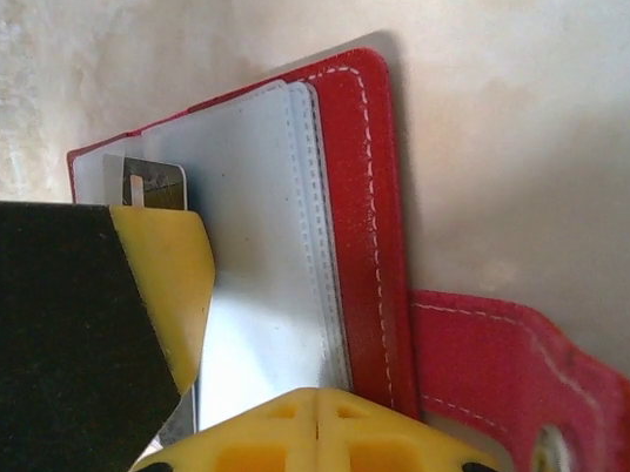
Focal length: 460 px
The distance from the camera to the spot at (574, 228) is 2.4 in.
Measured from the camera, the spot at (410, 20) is 2.9 in away.
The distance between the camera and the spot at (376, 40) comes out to 3.1 in.
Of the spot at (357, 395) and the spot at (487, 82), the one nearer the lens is the spot at (487, 82).
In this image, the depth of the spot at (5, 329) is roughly 2.4 in.
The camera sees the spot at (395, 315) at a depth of 3.2 in.
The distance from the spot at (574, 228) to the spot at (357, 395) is 1.9 in.
